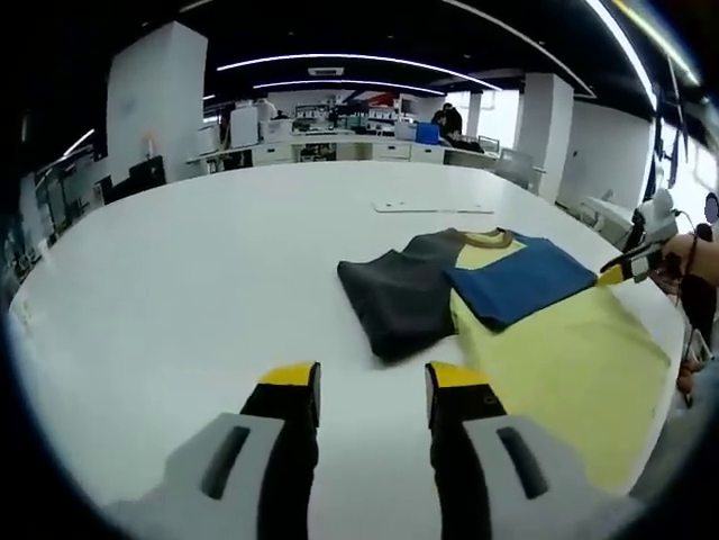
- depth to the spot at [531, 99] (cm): 271
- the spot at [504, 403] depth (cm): 14
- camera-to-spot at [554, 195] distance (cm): 331
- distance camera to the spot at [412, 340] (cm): 19
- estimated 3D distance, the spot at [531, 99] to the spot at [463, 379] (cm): 493
